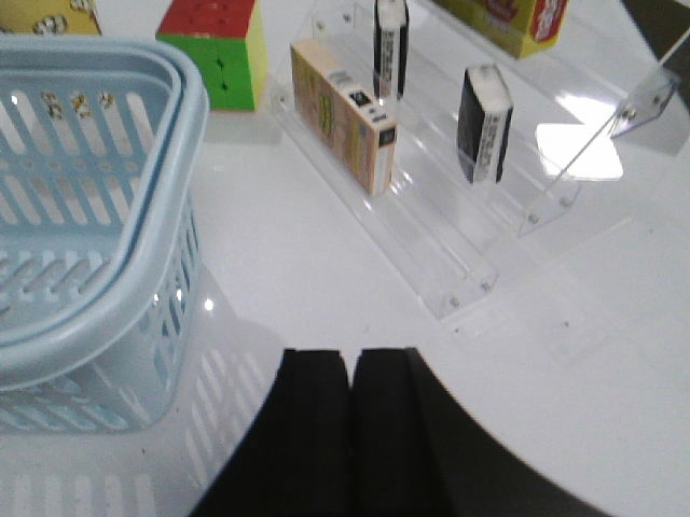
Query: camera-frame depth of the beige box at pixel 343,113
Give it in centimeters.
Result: It's about 47.1cm away.
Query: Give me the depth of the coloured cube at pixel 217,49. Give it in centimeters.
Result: 52.1cm from the camera.
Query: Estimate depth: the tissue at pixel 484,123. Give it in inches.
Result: I'd estimate 14.4in.
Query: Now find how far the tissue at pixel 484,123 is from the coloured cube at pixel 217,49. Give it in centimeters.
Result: approx 28.9cm
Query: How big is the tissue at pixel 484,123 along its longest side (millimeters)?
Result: It's about 85mm long.
